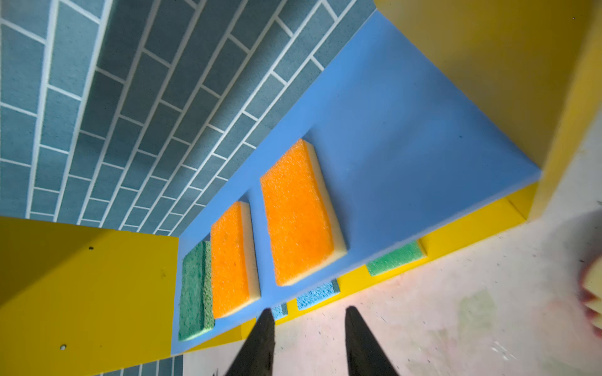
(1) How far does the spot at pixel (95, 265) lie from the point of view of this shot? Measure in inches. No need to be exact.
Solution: 13
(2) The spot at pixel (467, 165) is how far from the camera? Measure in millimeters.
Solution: 132
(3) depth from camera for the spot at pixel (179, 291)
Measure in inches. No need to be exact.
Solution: 15
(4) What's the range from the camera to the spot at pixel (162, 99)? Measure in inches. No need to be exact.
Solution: 14
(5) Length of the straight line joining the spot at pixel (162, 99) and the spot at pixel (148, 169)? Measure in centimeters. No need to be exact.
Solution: 18
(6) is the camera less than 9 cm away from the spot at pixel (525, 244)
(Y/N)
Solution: N
